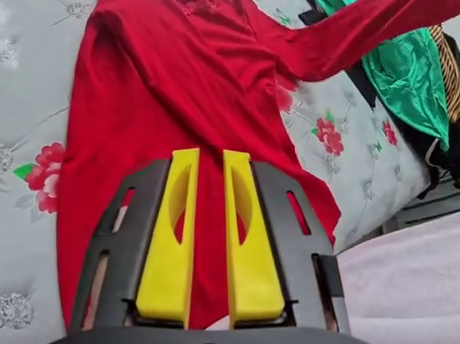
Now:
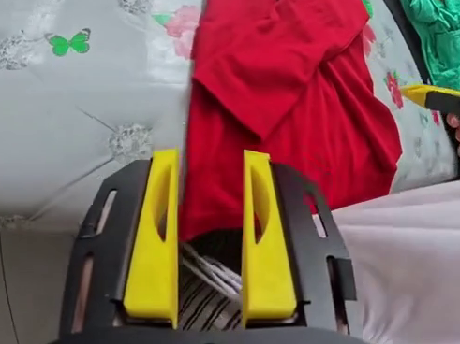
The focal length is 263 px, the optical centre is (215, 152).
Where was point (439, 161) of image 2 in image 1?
[402, 186]
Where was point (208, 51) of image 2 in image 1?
[69, 199]
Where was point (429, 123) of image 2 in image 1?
[383, 149]
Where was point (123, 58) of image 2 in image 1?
out of view
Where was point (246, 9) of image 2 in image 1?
[114, 127]
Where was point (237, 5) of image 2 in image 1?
[102, 125]
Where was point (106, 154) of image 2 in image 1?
out of view
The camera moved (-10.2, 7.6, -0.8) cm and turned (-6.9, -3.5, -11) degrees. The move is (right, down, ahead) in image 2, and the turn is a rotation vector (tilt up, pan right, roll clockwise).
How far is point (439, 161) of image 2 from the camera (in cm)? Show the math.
In image 1: (402, 186)
Lens distortion: too large to triangulate
Estimated depth ≈ 49.5 cm
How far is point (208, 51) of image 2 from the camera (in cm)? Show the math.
In image 1: (69, 199)
Lens distortion: too large to triangulate
Estimated depth ≈ 21.0 cm
